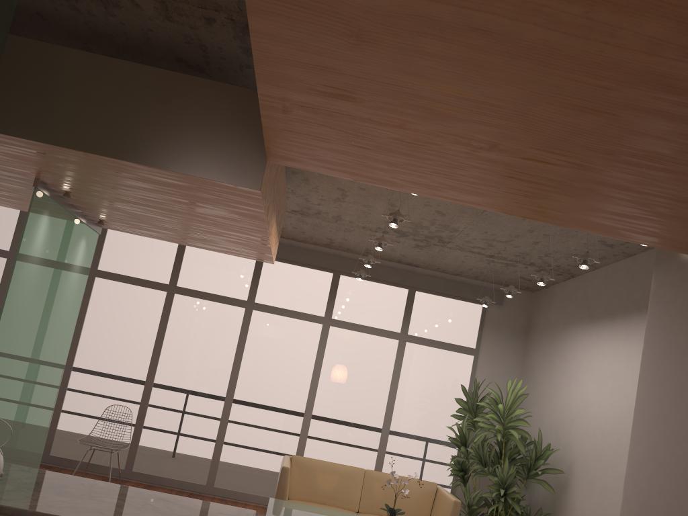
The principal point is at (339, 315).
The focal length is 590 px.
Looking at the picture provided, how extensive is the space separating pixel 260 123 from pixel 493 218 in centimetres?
272

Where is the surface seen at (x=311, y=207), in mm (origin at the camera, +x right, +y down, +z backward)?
(-294, -1121, -6177)

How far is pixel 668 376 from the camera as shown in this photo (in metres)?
3.54

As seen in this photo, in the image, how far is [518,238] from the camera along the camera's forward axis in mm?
5786

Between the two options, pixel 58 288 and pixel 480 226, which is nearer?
pixel 58 288

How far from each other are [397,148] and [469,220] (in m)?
2.87

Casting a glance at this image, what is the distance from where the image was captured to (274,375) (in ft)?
24.9

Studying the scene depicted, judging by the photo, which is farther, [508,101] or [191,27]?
[191,27]

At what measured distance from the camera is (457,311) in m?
7.86

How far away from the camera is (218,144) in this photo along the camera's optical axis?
3.35 meters

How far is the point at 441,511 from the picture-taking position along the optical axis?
5989mm

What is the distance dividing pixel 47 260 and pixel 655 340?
169 inches

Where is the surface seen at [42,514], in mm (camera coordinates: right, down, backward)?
(-1197, 803, -2388)

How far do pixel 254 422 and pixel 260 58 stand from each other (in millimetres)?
5798

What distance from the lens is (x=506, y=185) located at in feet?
9.87

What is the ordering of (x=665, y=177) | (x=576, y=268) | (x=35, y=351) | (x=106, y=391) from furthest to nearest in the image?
(x=106, y=391), (x=576, y=268), (x=35, y=351), (x=665, y=177)

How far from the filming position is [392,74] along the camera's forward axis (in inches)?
86.2

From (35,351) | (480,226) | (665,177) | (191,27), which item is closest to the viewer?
(665,177)

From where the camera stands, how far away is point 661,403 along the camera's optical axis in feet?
11.7

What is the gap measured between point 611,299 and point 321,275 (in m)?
3.52

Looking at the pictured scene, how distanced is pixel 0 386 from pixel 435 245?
4449 mm

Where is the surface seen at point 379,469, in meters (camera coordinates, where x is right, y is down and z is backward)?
(0.51, 1.97, -7.56)

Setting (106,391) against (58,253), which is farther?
(106,391)
